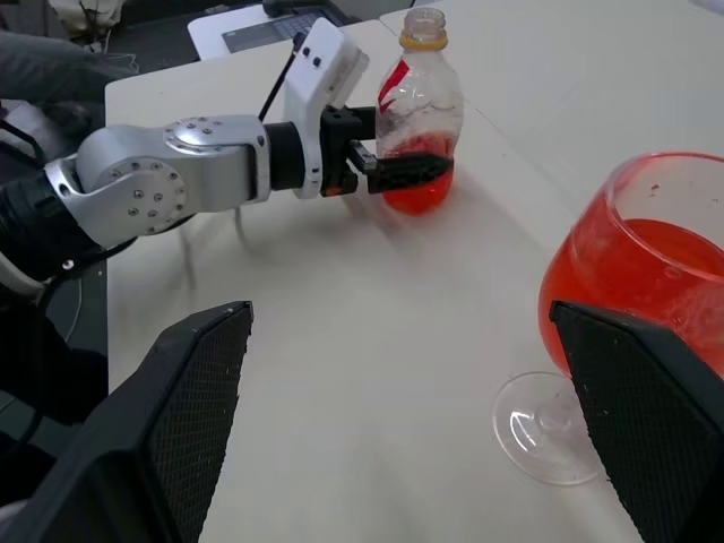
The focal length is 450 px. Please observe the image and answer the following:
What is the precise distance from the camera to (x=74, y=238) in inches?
10.37

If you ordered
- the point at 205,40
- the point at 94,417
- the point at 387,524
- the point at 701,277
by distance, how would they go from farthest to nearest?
the point at 205,40
the point at 387,524
the point at 701,277
the point at 94,417

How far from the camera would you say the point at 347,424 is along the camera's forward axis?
0.880 feet

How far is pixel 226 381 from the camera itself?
0.086 meters

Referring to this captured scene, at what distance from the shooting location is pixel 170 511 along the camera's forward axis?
6.2 centimetres

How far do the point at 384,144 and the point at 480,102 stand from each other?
19.5cm

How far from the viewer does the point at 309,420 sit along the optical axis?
0.272 metres

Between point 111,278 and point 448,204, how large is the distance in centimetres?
28.4

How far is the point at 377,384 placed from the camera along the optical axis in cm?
28.4

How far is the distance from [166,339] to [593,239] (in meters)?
0.137

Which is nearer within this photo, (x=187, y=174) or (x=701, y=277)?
(x=701, y=277)

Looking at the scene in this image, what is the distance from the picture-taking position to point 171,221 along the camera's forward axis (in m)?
0.287

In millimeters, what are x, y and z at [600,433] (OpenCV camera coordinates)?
(46, 31, 85)

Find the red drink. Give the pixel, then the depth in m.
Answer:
(634,284), 0.138 m

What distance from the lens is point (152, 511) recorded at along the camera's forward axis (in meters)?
0.060

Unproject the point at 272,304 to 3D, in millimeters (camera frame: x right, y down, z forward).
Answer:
(-64, 24, 329)

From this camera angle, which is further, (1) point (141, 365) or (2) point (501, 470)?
(2) point (501, 470)

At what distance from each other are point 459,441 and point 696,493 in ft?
0.678
